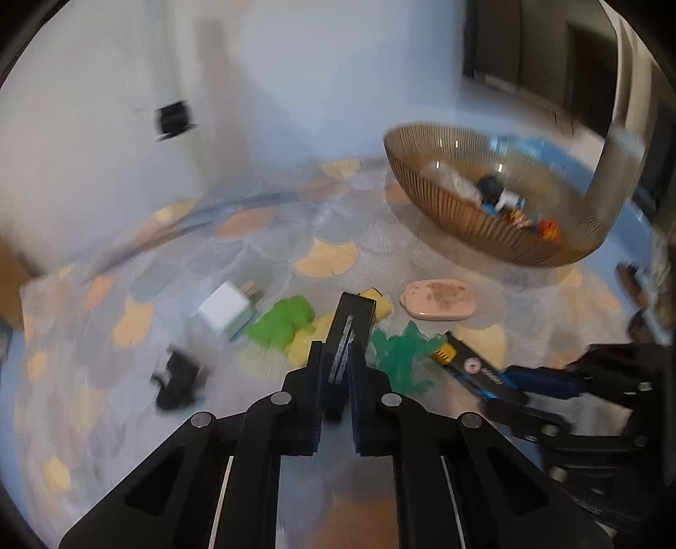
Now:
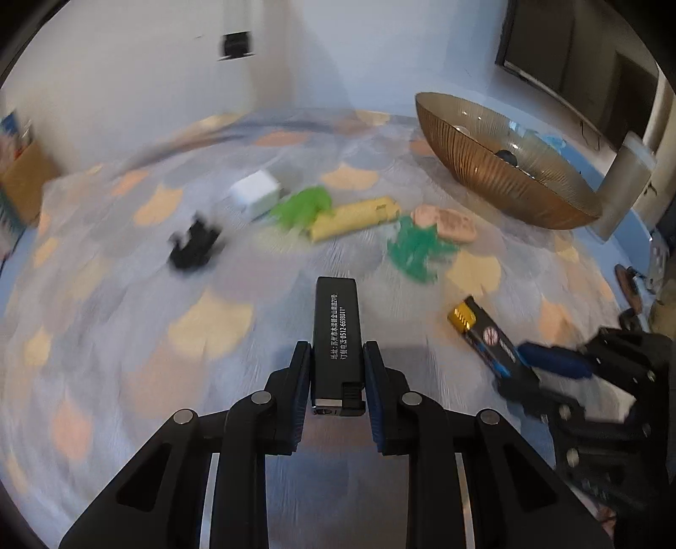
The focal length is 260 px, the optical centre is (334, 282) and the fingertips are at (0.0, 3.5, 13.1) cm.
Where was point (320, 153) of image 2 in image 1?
[289, 234]
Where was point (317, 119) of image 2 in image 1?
[280, 188]
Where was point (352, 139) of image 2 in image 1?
[321, 203]
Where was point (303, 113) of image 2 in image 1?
[262, 184]
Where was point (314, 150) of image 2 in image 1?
[281, 231]
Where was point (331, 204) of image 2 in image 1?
[310, 316]
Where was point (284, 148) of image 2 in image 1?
[249, 236]
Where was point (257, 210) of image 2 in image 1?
[233, 328]
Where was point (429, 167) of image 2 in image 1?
[411, 218]
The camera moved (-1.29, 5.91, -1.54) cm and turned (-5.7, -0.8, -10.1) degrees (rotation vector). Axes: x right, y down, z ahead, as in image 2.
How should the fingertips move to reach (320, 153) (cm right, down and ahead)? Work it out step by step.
In image 1: (289, 234)
Lens distortion: too large to triangulate
Estimated depth ≈ 24.8 cm
Right of the camera ≈ -1.5 cm
Down from the camera ≈ -13.4 cm
From the fingertips = (right, down, depth) - fingertips = (-1.5, -13.4, 24.8) - (0.0, 3.5, 13.1) = (-1.5, -16.9, 11.7) cm
Would closing now pinch that exact spot? no
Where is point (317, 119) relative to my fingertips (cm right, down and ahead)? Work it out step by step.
In image 1: (280, 188)
Lens distortion: too large to triangulate
Estimated depth ≈ 26.2 cm
Right of the camera ≈ -2.0 cm
Down from the camera ≈ -19.1 cm
From the fingertips = (right, down, depth) - fingertips = (-2.0, -19.1, 26.2) - (0.0, 3.5, 13.1) = (-2.0, -22.6, 13.1) cm
Would closing now pinch that exact spot? no
